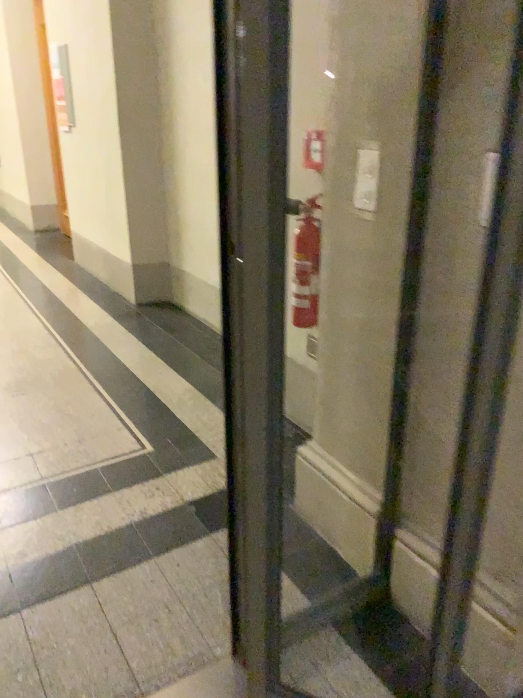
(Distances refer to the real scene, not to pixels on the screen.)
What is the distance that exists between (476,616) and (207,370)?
210cm

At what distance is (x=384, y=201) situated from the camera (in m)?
1.45

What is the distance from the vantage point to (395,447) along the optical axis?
1602mm

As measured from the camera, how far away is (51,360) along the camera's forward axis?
3.36m

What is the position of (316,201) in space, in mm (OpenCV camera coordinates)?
(209, -525, 2182)

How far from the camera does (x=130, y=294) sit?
4.46 meters

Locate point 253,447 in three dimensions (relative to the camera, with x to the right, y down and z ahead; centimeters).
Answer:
(-1, 21, 115)

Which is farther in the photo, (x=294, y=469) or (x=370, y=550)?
(x=294, y=469)

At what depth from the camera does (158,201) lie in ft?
13.5

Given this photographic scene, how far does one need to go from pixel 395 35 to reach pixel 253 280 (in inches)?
28.9

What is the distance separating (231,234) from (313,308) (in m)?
1.20

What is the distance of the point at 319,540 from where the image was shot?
1.96 metres

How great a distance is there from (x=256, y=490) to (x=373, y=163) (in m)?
0.85

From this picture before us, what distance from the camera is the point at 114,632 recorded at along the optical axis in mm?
1575

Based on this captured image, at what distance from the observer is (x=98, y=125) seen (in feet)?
14.5

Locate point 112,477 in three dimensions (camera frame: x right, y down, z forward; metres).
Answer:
(-0.58, 0.53, 2.27)

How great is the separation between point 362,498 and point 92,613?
837 millimetres

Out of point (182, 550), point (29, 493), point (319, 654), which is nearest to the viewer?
point (319, 654)

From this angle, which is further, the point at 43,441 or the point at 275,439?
the point at 43,441

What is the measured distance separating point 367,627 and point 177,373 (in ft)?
6.12

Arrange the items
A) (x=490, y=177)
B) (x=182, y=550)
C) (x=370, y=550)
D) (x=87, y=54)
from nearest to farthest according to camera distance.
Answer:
(x=490, y=177)
(x=370, y=550)
(x=182, y=550)
(x=87, y=54)

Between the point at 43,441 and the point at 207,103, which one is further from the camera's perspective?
the point at 207,103

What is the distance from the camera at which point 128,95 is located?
13.0 feet
